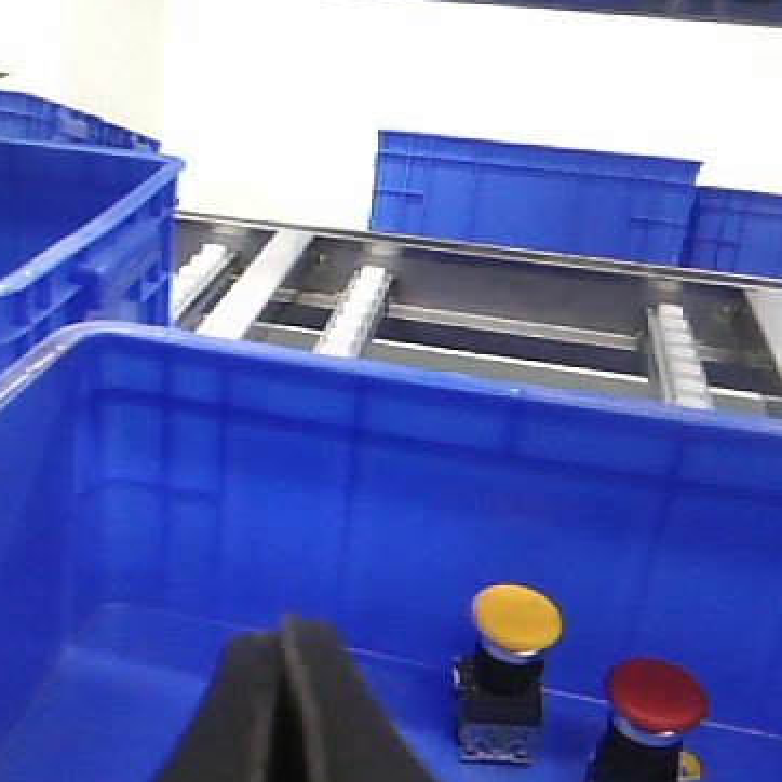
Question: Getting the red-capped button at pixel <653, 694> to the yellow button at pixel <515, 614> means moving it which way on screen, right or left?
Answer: left

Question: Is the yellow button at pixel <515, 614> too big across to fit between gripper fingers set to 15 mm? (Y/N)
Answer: Y

